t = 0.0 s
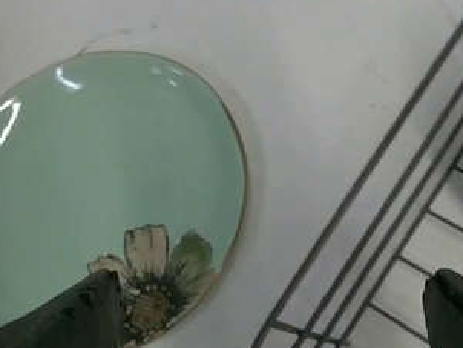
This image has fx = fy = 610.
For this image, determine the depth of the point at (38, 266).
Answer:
38.2 cm
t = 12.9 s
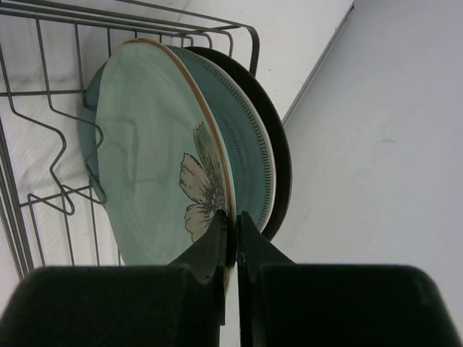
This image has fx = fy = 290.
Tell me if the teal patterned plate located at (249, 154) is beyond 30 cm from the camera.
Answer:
no
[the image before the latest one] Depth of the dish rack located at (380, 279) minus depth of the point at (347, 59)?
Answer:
-5.1 cm
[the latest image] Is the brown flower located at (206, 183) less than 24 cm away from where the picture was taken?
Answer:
yes
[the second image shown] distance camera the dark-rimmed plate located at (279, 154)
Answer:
22.3 cm
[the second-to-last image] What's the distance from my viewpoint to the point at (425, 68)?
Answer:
36.7 cm
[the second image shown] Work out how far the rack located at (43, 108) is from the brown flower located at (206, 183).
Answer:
22.0 cm
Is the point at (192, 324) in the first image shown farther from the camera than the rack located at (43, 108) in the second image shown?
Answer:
yes
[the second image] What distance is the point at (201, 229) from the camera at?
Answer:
16.5 cm
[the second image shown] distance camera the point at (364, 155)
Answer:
59.6 cm
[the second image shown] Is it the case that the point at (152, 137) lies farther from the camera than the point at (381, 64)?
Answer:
no
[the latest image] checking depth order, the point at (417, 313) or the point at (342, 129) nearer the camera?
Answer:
the point at (417, 313)
